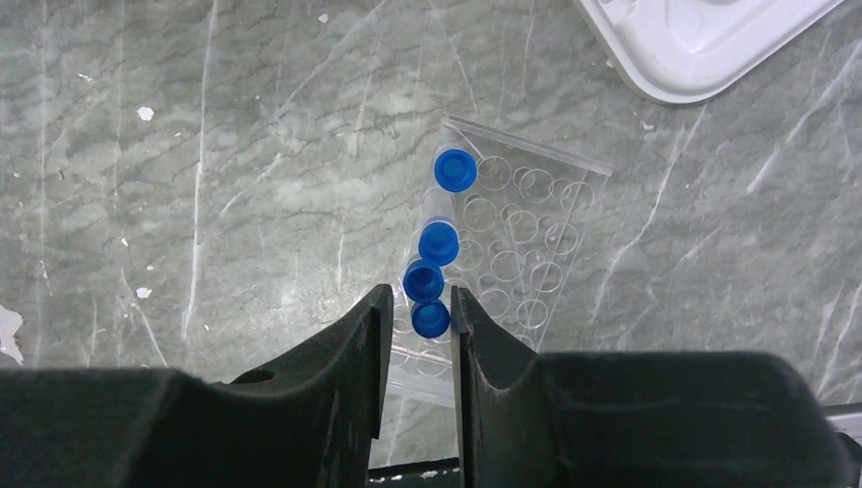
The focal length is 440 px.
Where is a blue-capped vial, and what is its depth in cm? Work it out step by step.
Location: (429, 314)
Edges: (428, 304), (433, 337)
Apparent span = sqrt((433 - 428)^2 + (337 - 304)^2) = 33 px
Real span ≈ 1.1 cm
Distance = focal length * real span / apparent span = 440 * 1.1 / 33 = 14.7 cm
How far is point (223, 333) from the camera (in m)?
0.24
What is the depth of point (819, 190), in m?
0.22
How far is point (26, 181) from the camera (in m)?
0.22
